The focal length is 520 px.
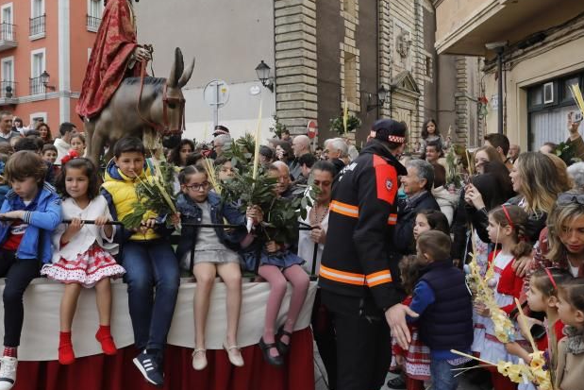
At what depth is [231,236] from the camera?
3915mm

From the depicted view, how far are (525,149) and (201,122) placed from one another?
1266 cm

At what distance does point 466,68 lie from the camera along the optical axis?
40098 millimetres

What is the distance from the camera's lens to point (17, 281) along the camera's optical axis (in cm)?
317

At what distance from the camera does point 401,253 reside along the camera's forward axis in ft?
13.8

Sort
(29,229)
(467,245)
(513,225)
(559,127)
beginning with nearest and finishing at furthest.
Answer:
1. (29,229)
2. (513,225)
3. (467,245)
4. (559,127)

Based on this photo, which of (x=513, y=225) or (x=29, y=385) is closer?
(x=29, y=385)

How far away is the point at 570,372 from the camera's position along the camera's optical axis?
9.48 feet

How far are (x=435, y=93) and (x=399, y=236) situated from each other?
35.6 metres

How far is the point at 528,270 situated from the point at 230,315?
2.02 m

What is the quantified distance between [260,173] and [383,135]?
0.96 meters

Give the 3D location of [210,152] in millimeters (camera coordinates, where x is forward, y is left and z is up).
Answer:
(6712, 1062, 555)

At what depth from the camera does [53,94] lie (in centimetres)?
2798

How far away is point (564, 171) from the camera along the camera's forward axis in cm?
424

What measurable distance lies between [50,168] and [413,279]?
353cm

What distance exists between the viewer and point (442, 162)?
25.5ft

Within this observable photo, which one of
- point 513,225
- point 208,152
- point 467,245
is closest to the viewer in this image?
point 513,225

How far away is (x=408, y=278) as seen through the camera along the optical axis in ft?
13.0

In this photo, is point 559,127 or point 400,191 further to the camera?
point 559,127

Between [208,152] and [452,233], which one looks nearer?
[452,233]

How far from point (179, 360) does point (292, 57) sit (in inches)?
678

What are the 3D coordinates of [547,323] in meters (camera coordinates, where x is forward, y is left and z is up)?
(3.28, -1.47, -0.74)

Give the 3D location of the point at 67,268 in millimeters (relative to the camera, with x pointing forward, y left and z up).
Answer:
(3354, 1486, -487)
